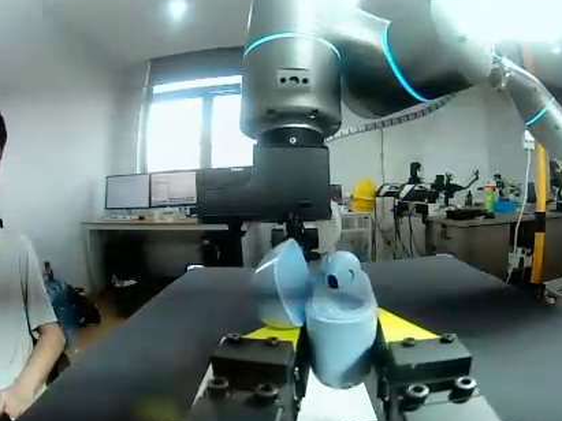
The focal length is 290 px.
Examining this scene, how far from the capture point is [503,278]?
4.233 ft

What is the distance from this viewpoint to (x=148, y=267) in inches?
110.14

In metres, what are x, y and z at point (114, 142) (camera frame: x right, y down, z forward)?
(-1.919, -0.720, 2.794)

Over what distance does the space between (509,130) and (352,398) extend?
3538mm

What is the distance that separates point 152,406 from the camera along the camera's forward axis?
0.208m

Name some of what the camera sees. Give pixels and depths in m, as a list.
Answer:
- earbud case (339, 317): 0.090 m

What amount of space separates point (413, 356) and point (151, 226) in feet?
7.463

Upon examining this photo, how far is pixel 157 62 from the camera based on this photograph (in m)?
2.803

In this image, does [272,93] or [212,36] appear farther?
[212,36]

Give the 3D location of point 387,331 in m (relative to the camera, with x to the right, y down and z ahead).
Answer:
(0.036, 0.043, 0.090)

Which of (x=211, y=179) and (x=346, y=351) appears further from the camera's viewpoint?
(x=211, y=179)

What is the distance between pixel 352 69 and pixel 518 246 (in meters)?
1.822

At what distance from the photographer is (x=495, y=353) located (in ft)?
0.735

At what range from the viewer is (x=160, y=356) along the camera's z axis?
303mm

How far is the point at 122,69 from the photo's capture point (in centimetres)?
274.0

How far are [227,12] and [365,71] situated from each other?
250.8 centimetres

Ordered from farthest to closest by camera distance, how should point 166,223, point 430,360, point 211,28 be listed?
point 211,28 > point 166,223 > point 430,360

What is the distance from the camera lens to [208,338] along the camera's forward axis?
1.169 feet
